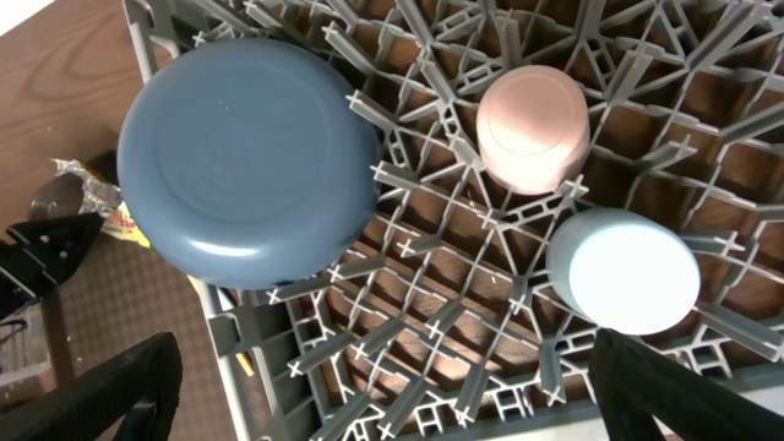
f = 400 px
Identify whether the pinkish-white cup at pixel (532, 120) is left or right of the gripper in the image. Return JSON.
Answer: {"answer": "right"}
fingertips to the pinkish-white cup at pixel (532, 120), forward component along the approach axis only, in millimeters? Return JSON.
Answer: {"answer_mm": 142}
